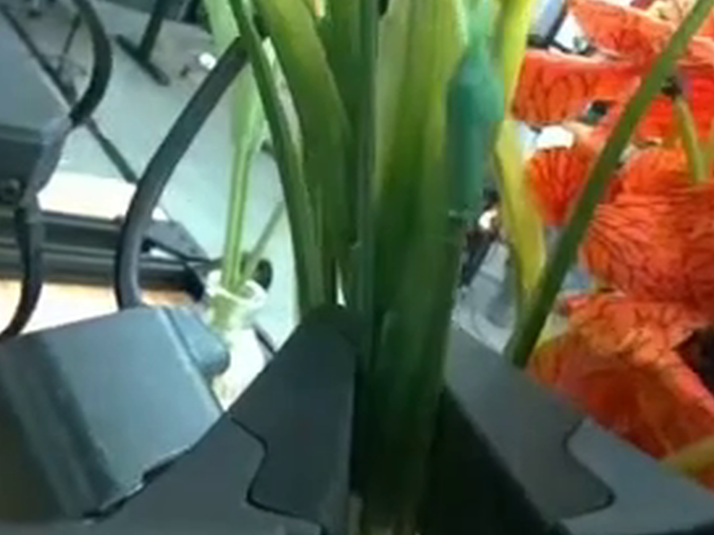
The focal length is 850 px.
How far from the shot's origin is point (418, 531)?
94 mm

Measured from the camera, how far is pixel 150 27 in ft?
14.612

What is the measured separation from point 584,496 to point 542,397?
1.7 cm

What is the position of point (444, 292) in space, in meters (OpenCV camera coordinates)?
(0.009, 0.002, 0.090)

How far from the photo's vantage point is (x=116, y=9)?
4.443 m

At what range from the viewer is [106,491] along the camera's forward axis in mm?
142

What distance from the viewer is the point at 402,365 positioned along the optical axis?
9.2 cm

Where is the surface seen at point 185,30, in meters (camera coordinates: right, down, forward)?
(-1.053, -1.453, 5.065)

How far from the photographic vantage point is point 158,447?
15.3 centimetres

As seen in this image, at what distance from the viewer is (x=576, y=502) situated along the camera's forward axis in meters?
0.063

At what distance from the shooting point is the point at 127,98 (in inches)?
150.25

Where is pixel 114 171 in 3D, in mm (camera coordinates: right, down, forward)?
(-885, -351, 3040)

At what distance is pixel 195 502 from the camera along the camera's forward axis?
0.062 meters
